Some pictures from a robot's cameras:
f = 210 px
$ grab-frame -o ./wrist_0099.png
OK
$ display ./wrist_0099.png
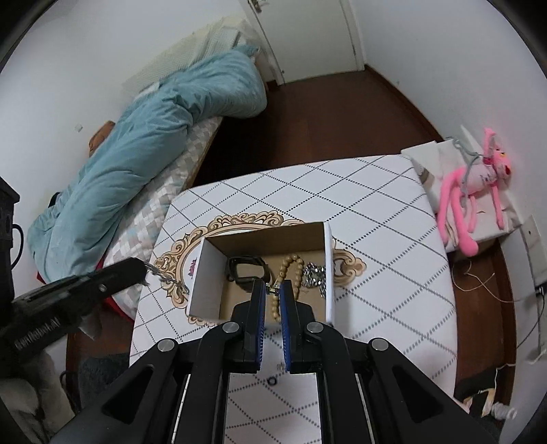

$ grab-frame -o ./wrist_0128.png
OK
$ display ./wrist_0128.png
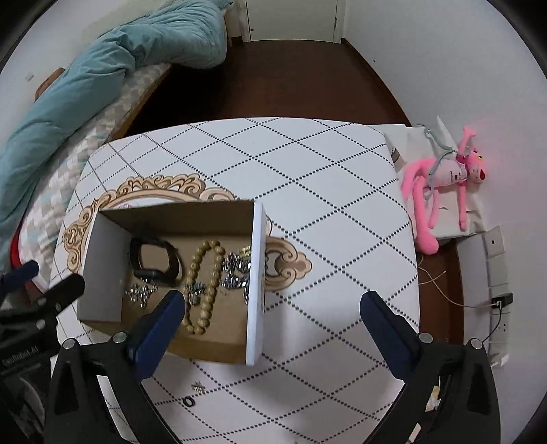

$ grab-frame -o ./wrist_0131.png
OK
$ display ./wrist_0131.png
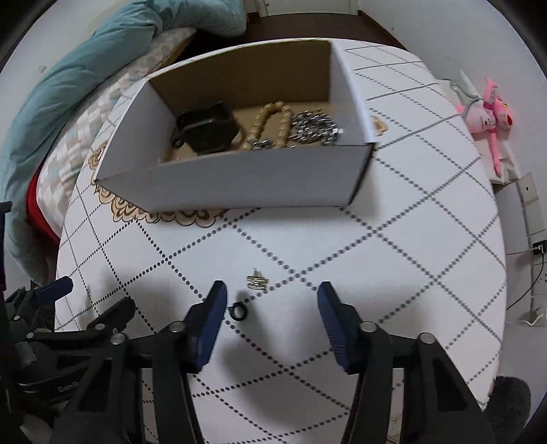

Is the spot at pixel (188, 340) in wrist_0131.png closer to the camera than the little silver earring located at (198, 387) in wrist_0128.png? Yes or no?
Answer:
yes
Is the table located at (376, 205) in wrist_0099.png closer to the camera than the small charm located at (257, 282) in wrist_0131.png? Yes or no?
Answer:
no
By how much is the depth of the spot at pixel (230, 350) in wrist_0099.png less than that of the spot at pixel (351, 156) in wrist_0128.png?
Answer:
18.7 cm
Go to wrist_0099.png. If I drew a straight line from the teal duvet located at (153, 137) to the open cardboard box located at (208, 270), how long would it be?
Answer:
44.8 cm
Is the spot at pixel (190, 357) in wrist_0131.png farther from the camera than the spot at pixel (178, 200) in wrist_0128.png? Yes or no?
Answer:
no
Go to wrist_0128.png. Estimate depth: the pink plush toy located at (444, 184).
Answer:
47.8 cm
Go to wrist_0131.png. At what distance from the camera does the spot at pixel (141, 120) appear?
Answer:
14.4 cm
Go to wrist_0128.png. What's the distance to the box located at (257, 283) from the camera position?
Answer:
13.5 cm
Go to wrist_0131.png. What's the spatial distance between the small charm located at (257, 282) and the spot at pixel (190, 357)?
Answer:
8.1 cm
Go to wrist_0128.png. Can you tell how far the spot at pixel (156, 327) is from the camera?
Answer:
7.2 cm
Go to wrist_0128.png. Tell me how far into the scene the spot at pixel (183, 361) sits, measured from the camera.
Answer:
17.7 cm
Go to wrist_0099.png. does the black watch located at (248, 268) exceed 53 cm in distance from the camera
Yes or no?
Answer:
no
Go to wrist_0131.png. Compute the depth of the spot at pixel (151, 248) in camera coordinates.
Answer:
16.4 cm
